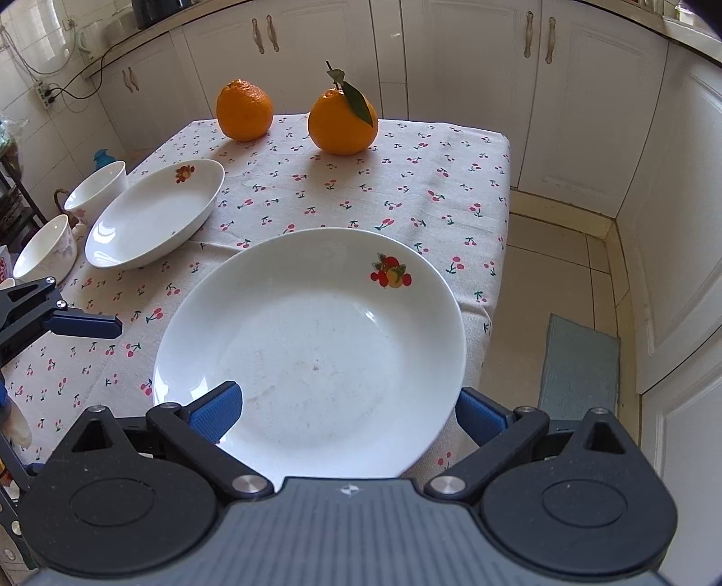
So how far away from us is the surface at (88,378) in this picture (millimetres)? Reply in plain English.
In this image, the depth of the surface at (88,378) is roughly 227mm.
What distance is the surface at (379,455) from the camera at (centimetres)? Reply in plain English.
The surface at (379,455) lies at roughly 14.0cm from the camera.
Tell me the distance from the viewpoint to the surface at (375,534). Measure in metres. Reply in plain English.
The estimated depth of the surface at (375,534) from the camera is 0.042m.
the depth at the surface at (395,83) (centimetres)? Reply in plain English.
The surface at (395,83) sits 84.9cm from the camera.
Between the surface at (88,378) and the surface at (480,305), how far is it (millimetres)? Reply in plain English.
As the crow flies, the surface at (480,305) to the surface at (88,378) is 331mm.
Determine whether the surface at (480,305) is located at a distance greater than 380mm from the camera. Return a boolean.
False
